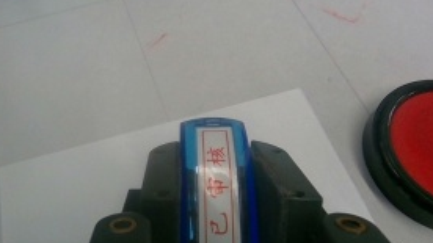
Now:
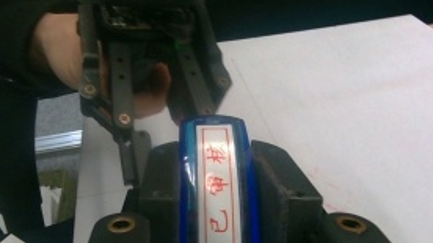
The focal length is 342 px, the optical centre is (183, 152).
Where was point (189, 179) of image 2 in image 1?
moved
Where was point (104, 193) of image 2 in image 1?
out of view
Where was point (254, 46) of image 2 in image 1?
out of view
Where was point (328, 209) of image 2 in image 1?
[336, 21]
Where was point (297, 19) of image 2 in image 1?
out of view
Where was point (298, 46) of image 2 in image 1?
out of view
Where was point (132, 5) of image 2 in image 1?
out of view
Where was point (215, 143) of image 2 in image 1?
moved
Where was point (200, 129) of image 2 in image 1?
moved
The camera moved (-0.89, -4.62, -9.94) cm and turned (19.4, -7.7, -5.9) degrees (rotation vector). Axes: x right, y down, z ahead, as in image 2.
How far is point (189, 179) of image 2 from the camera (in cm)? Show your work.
Match in image 1: it moved, so can't triangulate
Depth ≈ 8.8 cm
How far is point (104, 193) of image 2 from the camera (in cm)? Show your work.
Match in image 1: out of view, so can't triangulate
Depth ≈ 31.5 cm
